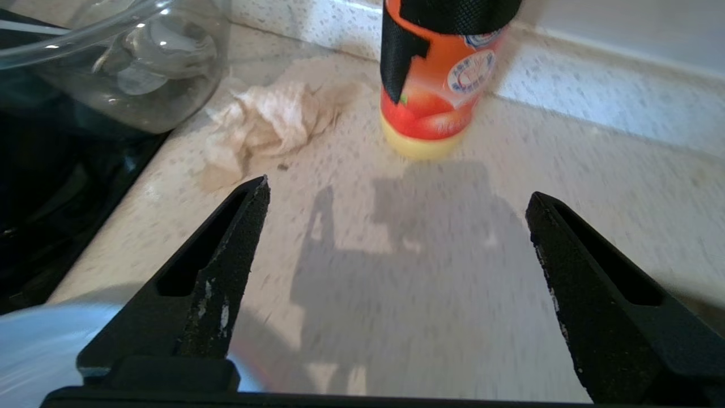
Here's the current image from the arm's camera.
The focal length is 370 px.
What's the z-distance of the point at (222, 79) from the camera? About 25cm.
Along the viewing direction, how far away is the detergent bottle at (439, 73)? About 16cm.
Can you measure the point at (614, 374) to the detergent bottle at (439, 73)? About 13cm.
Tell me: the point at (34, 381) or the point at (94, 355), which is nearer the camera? The point at (94, 355).
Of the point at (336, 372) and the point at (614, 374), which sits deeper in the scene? The point at (336, 372).
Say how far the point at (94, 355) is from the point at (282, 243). About 14cm.
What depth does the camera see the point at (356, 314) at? About 19cm.
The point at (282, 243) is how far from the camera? About 21cm.
